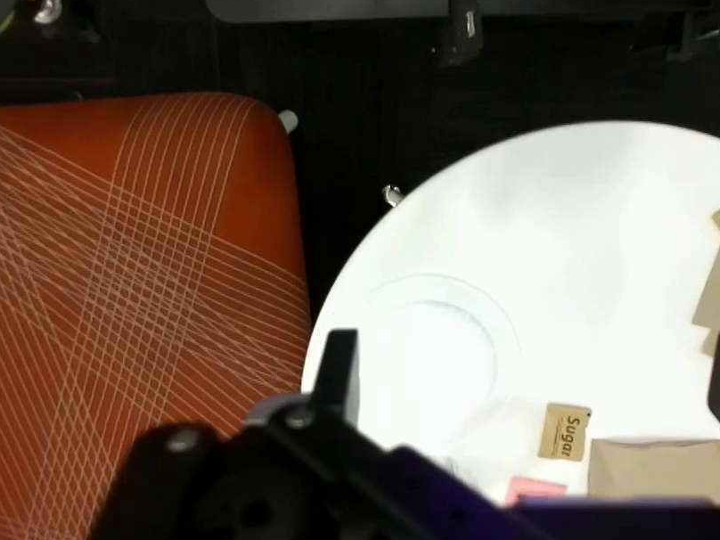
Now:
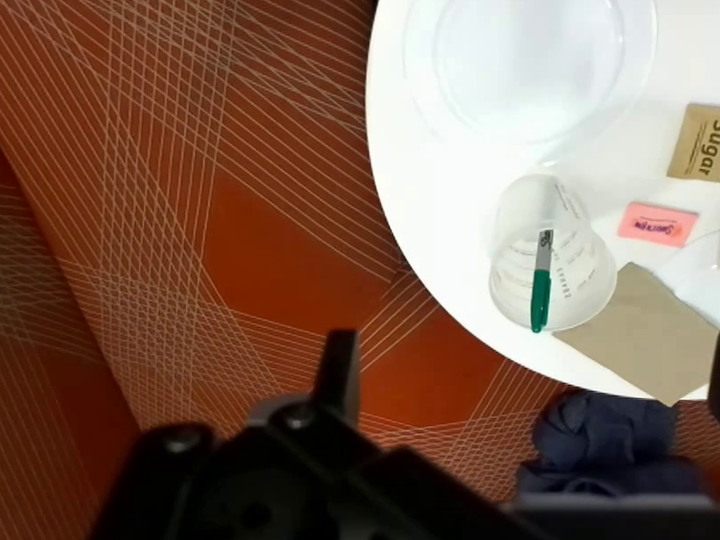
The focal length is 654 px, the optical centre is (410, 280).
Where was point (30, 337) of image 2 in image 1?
out of view
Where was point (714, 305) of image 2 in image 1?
out of view
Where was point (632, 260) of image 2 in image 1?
hidden
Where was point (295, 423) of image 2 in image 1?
on the gripper
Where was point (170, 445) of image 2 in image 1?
on the gripper
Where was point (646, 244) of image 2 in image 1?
hidden
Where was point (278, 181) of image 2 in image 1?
hidden
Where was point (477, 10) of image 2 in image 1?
[387, 337]
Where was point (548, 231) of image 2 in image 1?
hidden
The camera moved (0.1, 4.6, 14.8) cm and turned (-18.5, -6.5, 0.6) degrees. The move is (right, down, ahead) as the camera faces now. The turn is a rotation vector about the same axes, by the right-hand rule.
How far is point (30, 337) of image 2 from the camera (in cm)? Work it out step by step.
Same point in image 1: out of view, so can't triangulate
Depth by eye ≈ 89.5 cm
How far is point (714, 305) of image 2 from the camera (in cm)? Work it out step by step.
Same point in image 1: out of view, so can't triangulate
Depth by eye ≈ 61.2 cm
